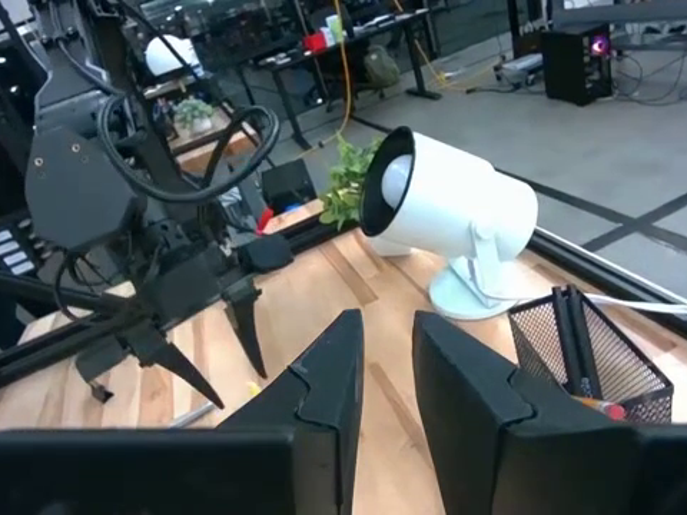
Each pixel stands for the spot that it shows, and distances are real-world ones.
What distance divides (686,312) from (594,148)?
260.1 centimetres

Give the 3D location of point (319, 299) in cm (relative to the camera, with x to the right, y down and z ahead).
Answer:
(-3.1, 5.5, 61.0)

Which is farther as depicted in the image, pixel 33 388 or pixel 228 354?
pixel 33 388

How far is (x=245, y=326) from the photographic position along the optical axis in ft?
1.295

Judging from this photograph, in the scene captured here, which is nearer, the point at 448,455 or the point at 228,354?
the point at 448,455

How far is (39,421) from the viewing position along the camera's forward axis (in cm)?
57.2

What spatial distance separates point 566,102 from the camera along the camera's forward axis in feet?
11.060

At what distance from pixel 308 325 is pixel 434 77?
497.6 centimetres

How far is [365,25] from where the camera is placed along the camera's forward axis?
4250 millimetres

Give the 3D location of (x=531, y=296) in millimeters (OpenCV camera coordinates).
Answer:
(198, 41, 485)

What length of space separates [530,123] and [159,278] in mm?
3360

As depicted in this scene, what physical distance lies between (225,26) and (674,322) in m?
4.656

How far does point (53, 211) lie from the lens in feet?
0.952

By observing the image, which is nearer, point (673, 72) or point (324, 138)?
point (673, 72)

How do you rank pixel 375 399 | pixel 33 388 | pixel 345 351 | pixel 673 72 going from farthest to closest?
pixel 673 72
pixel 33 388
pixel 375 399
pixel 345 351

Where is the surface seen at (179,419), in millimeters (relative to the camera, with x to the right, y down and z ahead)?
(-171, 170, 490)

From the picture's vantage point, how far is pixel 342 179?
577mm

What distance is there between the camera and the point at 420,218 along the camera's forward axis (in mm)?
412

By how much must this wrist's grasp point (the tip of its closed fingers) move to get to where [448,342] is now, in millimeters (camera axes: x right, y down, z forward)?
(7, -2, -22)

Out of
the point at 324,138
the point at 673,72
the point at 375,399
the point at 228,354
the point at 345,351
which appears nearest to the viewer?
the point at 345,351

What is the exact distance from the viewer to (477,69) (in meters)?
4.774

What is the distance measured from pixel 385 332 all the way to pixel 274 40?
14.621 ft

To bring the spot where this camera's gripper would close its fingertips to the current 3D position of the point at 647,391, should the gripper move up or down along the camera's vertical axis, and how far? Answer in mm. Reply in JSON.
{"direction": "down", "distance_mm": 58}

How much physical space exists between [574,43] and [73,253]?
11.790ft

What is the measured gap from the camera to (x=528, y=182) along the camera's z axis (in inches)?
98.69

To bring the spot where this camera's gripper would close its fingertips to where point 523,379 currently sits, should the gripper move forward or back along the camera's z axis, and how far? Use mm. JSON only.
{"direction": "back", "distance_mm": 37}

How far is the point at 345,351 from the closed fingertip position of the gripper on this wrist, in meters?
0.030
